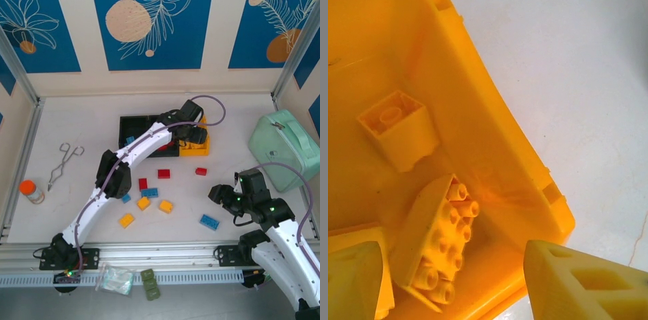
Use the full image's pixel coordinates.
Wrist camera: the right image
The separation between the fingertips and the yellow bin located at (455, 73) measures 73 mm.
